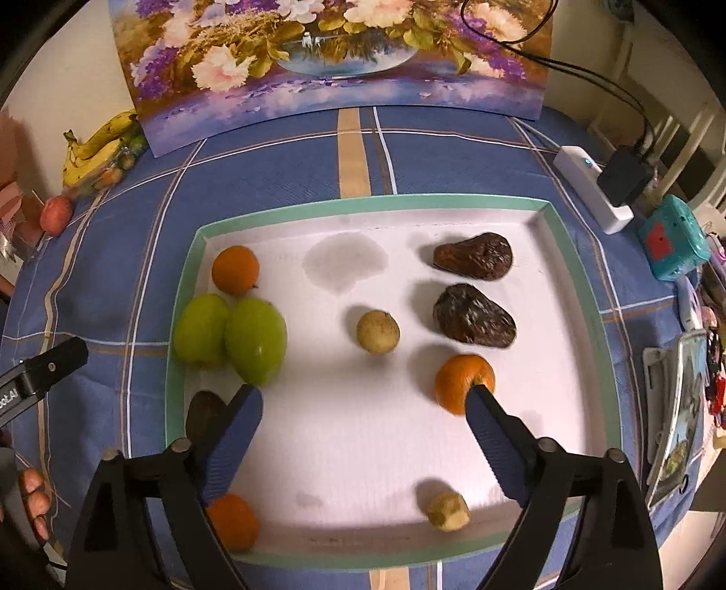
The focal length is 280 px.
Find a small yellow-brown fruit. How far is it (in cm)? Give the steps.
Pixel: (377, 332)
Endpoints: (355, 332), (400, 332)
Span in the image = 400 - 355 = 45 px
Real span ≈ 2.5 cm
Depth = focal length × real span / span in the image = 280 × 2.5 / 45 = 15.6 cm
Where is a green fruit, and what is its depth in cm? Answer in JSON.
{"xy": [256, 339], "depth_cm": 14.6}
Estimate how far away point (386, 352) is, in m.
0.158
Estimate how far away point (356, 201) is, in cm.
18.4
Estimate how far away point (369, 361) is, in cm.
16.9
